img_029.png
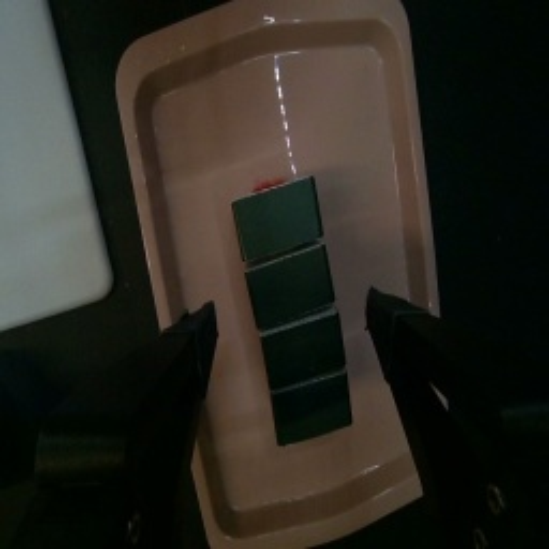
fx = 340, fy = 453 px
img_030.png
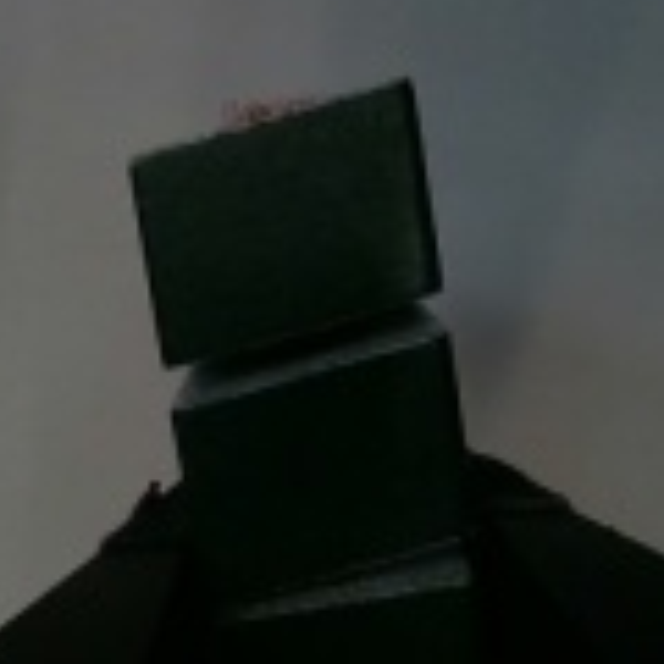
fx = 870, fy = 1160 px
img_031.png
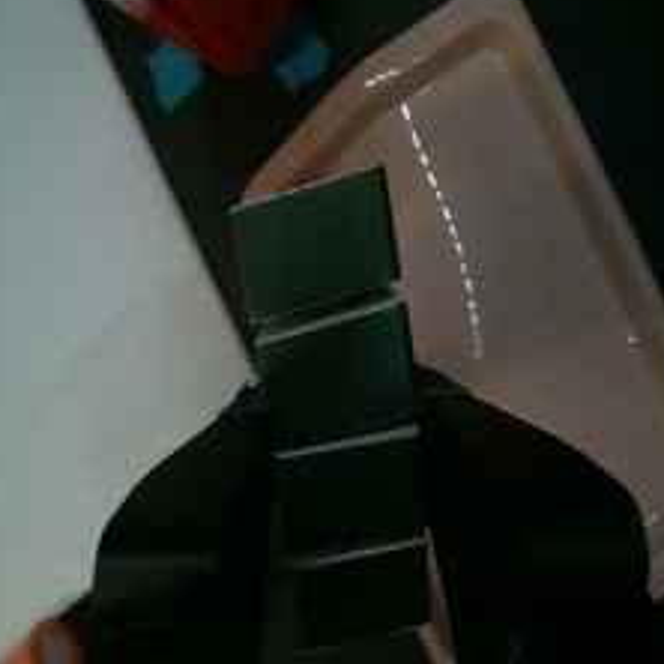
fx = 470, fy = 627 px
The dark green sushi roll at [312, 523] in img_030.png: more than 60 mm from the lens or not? Yes.
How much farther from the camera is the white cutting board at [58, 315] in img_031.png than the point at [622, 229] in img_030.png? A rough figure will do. 44 mm.
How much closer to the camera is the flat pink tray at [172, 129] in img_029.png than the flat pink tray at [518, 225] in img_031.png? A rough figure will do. 48 mm.
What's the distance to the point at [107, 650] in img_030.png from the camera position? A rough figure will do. 86 mm.
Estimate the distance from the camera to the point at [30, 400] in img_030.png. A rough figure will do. 244 mm.
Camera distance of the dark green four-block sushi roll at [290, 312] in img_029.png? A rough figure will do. 149 mm.
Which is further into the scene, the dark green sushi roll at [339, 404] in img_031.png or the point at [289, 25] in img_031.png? The point at [289, 25] in img_031.png.
